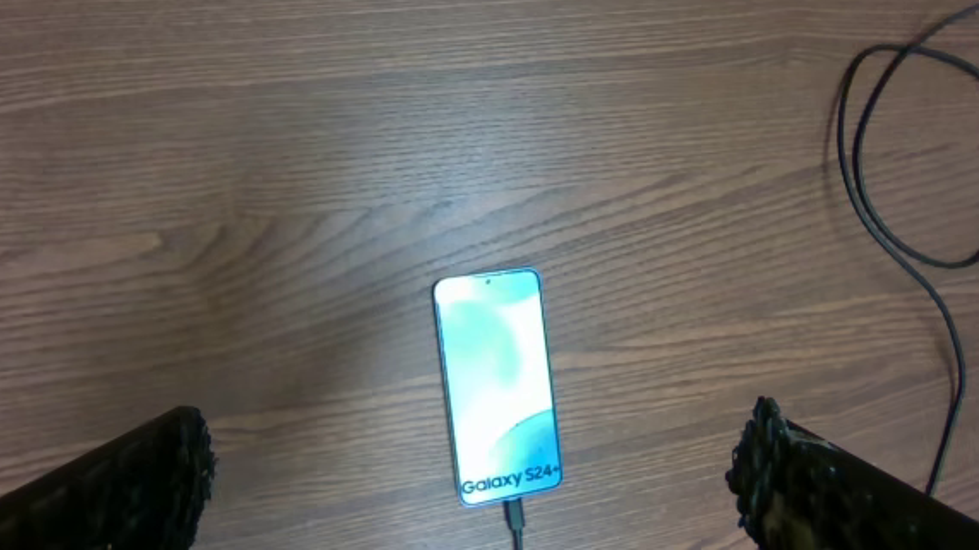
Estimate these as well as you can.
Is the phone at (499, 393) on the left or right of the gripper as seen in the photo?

right

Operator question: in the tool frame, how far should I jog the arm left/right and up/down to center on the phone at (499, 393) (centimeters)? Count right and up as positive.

1.2, -19.3

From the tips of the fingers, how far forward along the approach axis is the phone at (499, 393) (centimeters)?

23.3

